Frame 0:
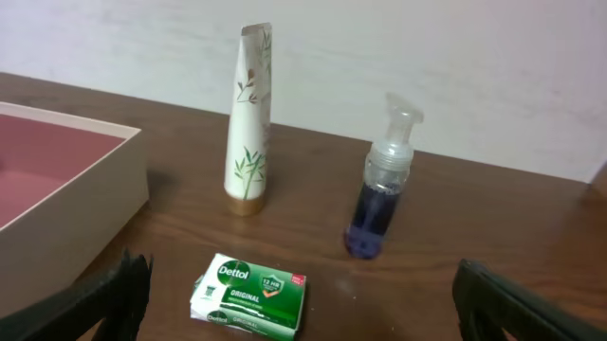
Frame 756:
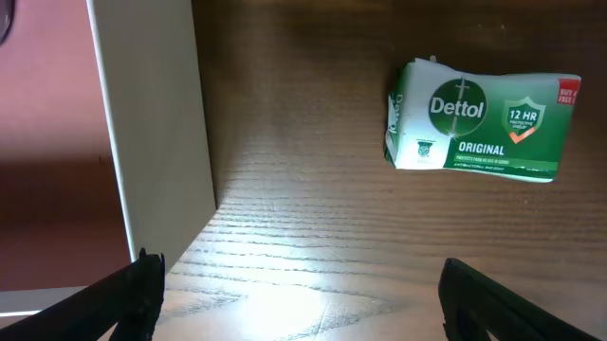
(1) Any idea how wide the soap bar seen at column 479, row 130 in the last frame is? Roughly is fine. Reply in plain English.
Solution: About 5 centimeters.
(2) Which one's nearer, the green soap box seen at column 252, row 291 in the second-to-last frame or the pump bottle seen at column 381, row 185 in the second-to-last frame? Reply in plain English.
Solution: I'd say the green soap box.
